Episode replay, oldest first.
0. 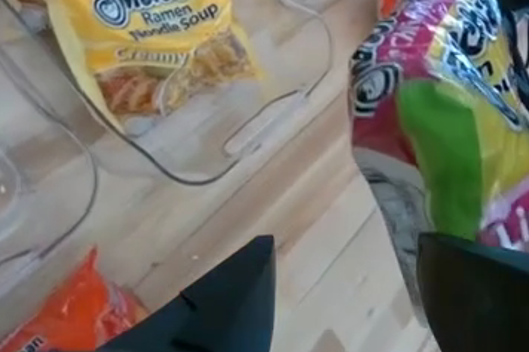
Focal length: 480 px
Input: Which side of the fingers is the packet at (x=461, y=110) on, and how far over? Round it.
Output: 3 centimeters to the right, roughly.
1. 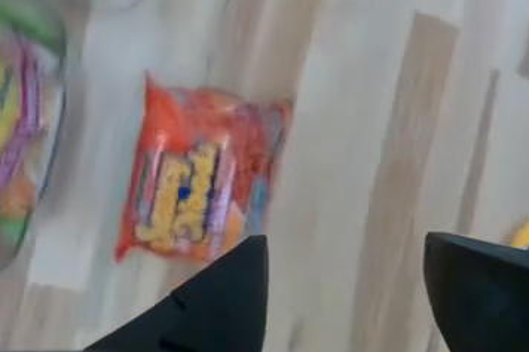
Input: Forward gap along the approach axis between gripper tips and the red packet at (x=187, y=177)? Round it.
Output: 24 centimeters along the approach axis.
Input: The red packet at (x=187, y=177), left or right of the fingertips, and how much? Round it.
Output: 10 centimeters to the left to line up with the red packet at (x=187, y=177).
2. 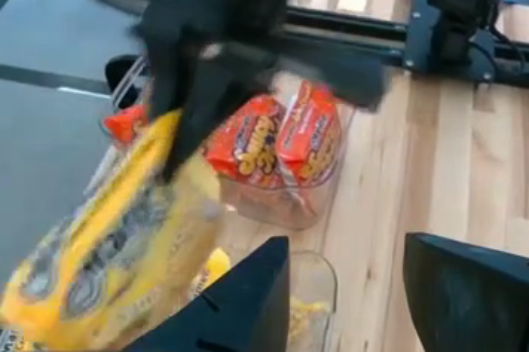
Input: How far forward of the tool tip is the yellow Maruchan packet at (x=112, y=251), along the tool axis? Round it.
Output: That'd be 10 centimeters.
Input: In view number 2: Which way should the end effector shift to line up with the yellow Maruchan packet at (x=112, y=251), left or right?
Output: Left, judging by the image.
